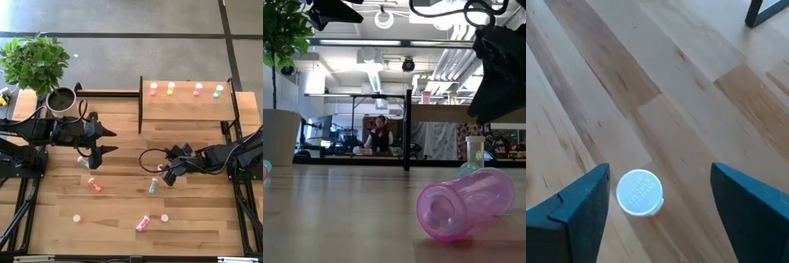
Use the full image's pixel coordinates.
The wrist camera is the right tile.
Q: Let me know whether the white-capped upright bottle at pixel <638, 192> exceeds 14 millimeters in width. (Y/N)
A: Y
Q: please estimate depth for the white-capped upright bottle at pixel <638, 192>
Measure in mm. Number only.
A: 134
